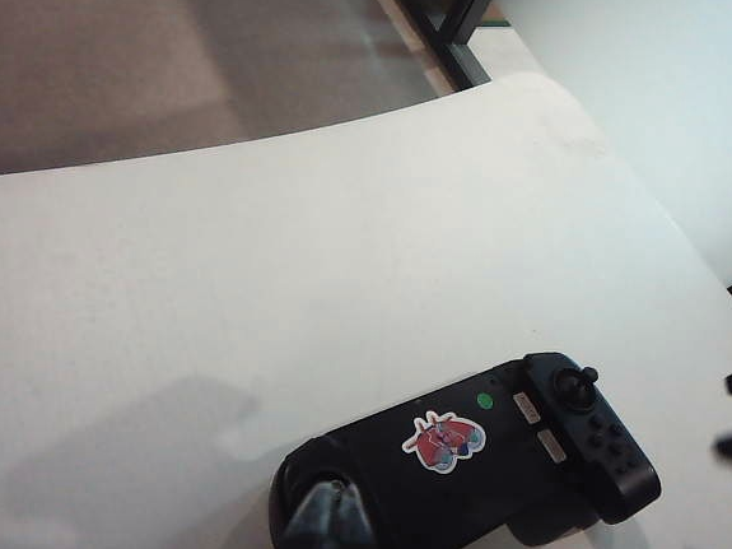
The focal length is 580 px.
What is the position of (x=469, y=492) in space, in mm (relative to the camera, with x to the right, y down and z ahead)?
(55, 116, 306)

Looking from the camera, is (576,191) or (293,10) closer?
(576,191)

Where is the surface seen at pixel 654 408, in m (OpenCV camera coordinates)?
(0.212, 0.098, 0.417)

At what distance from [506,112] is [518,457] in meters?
0.335

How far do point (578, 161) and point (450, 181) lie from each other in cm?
15.4

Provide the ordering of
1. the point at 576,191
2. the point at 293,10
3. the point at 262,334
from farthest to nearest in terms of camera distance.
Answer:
the point at 293,10 > the point at 576,191 > the point at 262,334

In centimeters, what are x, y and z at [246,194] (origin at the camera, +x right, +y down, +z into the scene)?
(-8.0, -5.4, 39.4)

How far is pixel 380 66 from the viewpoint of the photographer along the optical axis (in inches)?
66.87

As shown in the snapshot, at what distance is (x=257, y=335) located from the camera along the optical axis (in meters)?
0.345

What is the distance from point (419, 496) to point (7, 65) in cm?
137.9

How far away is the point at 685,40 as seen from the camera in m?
1.188

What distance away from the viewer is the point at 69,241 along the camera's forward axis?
33.6 centimetres

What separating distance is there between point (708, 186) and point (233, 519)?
1273 millimetres

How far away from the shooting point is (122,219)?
354mm

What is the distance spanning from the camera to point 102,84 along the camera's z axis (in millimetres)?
1334

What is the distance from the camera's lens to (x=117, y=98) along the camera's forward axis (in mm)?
1329

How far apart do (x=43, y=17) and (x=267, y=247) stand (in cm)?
133.3

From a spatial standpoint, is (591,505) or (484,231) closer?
(591,505)

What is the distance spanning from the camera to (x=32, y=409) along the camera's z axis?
0.943 feet

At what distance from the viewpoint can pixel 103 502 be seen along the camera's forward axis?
0.910ft

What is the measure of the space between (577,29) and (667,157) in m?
0.388

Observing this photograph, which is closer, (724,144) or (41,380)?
(41,380)

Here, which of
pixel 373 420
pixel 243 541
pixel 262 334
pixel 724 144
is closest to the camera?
pixel 243 541
